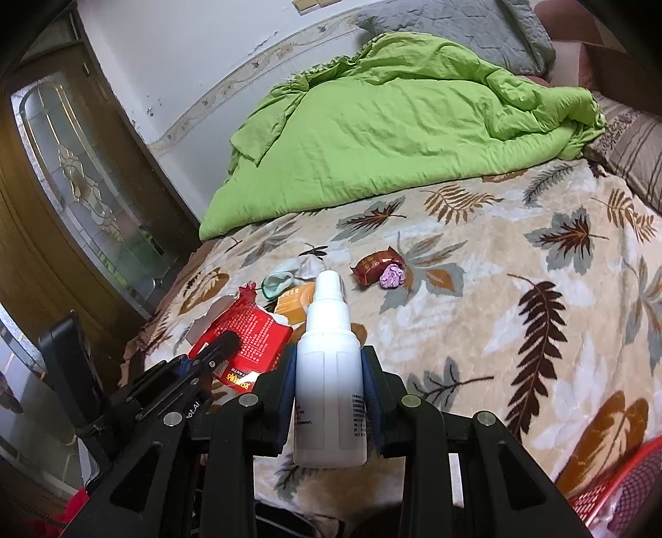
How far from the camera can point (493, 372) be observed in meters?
0.184

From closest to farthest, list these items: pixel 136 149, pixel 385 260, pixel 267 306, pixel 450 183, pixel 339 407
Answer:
1. pixel 339 407
2. pixel 385 260
3. pixel 267 306
4. pixel 450 183
5. pixel 136 149

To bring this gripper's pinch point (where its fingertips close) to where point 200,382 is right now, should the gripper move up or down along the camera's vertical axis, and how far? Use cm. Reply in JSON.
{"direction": "down", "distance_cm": 2.7}

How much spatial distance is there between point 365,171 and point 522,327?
0.473 metres

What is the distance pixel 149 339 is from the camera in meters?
0.528

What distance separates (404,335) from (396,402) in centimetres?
19.6

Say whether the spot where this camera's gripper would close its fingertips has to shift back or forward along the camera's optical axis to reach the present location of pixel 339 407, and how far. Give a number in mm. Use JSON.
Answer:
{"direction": "back", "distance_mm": 36}

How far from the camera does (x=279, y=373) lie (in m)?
0.096

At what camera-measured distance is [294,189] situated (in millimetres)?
621

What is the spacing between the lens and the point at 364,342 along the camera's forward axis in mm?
282

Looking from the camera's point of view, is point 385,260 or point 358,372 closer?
point 358,372

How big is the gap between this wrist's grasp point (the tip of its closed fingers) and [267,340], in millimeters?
106

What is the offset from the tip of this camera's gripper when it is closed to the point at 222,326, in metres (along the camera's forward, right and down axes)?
(0.071, -0.089, -0.003)

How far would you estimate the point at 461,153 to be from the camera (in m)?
0.440

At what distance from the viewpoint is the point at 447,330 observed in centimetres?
24.2

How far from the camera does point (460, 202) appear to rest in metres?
0.397

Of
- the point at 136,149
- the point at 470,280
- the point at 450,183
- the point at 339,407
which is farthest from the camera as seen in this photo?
the point at 136,149

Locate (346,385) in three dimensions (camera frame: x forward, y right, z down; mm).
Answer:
(98, 8, 40)

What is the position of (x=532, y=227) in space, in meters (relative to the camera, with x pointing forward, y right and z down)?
(0.278, 0.305, -0.087)

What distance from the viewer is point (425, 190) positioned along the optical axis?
47.6 cm

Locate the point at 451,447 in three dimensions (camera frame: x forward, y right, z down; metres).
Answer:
(0.062, 0.040, 0.051)

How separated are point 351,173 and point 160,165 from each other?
3.459 ft

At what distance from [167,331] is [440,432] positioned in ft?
2.011

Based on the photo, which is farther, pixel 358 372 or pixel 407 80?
pixel 407 80

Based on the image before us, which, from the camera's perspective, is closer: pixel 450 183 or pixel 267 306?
pixel 267 306

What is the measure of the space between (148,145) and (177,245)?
565 mm

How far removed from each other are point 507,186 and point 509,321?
32.3 centimetres
